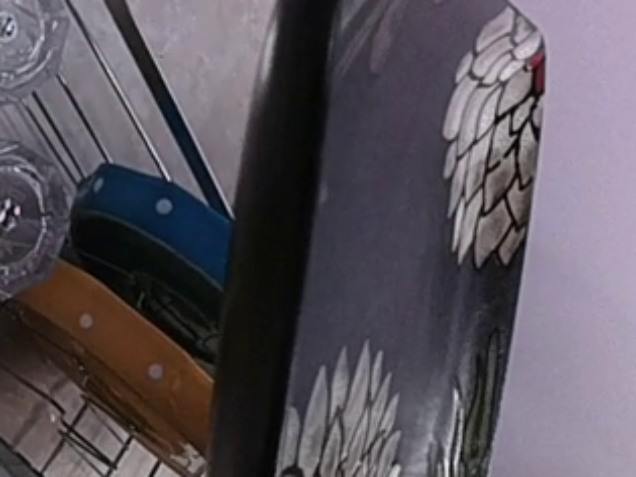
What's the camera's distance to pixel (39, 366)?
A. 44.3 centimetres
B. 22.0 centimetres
A
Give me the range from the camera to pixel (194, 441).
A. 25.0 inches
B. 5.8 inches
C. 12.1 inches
C
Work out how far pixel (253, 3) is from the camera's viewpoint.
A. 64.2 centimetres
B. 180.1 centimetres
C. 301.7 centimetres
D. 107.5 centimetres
A
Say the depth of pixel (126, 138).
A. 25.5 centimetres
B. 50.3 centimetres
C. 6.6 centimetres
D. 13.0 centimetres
B
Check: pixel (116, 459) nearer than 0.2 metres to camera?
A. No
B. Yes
A
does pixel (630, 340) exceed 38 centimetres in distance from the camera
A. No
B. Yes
B
